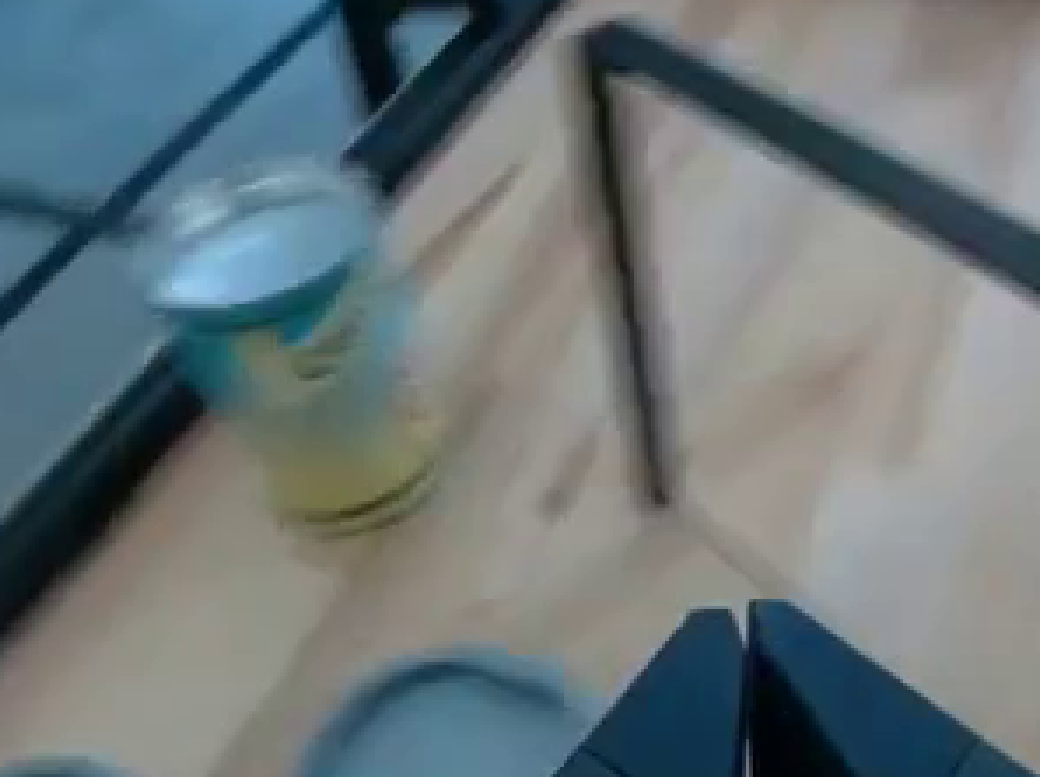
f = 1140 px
how long the blue-labelled silver-topped can in real life
A rough figure will do. Spell it out. One hundred sixteen millimetres.
Is the blue-labelled silver-topped can's width under 30 millimetres? No.
